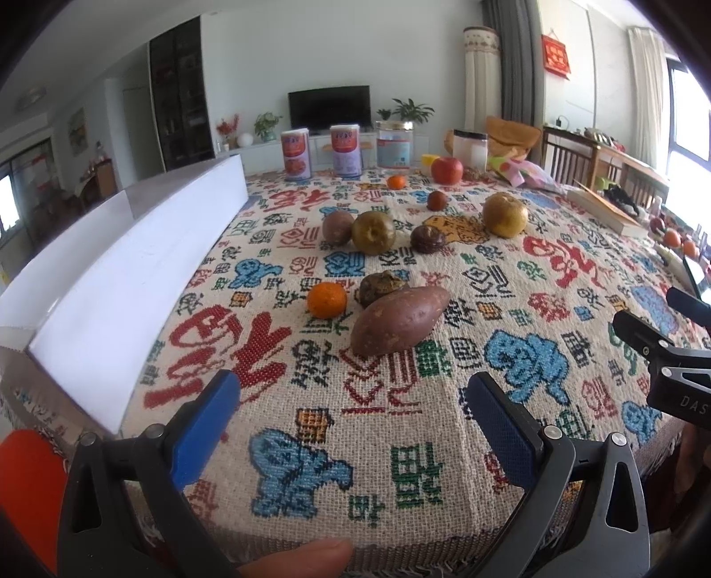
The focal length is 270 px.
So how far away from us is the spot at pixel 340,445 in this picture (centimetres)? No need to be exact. 14
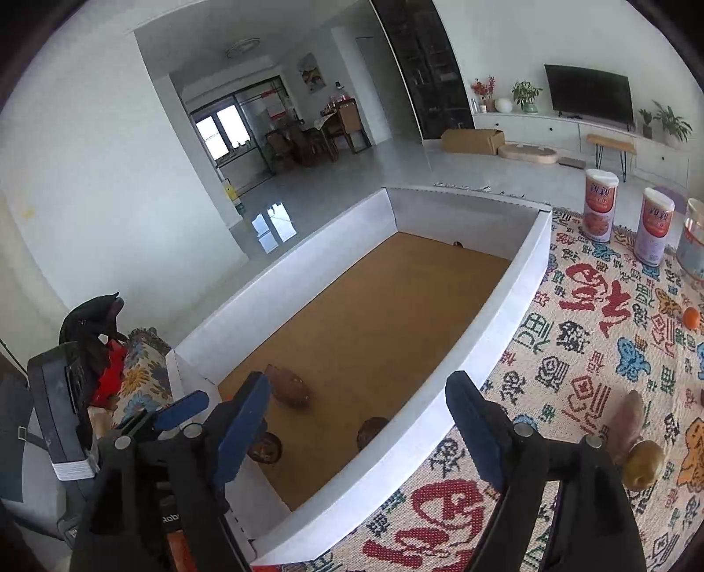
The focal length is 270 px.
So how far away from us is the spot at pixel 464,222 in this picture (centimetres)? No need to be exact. 39
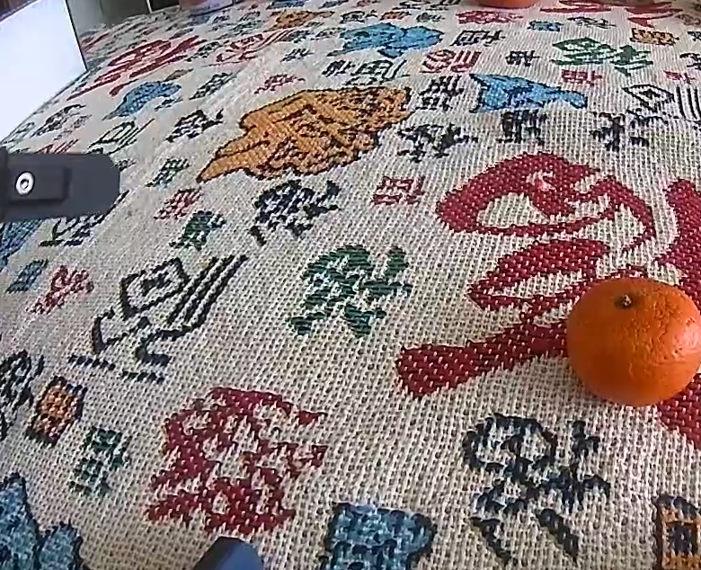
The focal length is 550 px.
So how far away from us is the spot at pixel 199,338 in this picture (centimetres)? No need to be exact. 17
